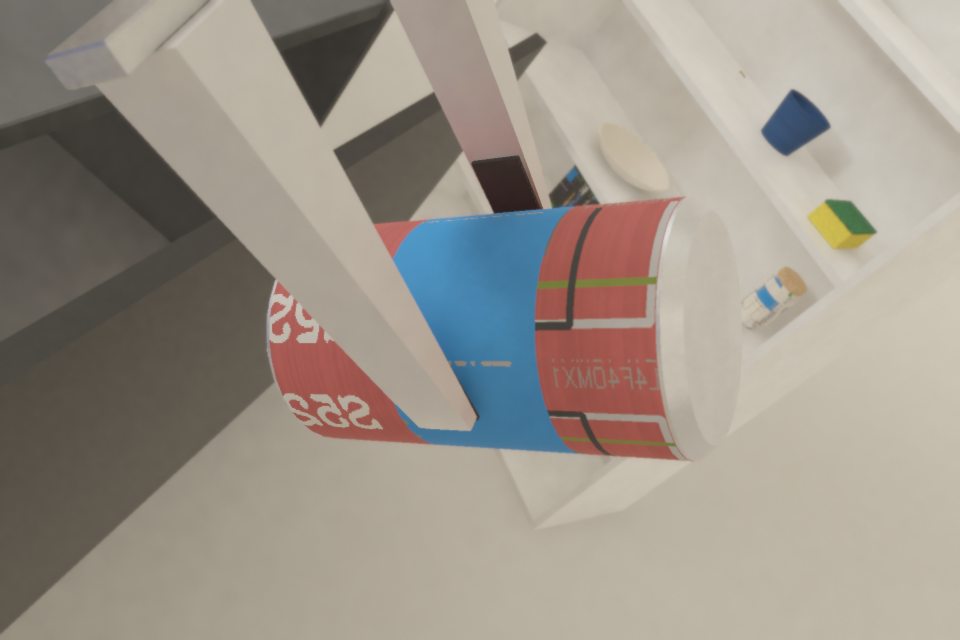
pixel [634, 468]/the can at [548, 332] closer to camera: can at [548, 332]
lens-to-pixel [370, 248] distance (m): 0.173
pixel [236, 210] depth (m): 0.161
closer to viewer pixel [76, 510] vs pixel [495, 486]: pixel [76, 510]
